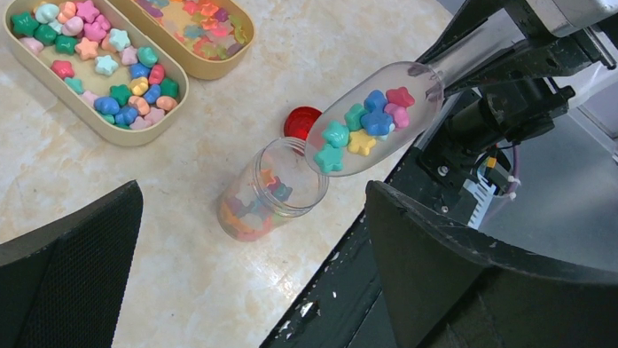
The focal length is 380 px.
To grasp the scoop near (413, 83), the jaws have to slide right.
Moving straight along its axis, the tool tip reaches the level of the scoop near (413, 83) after 14.0cm.
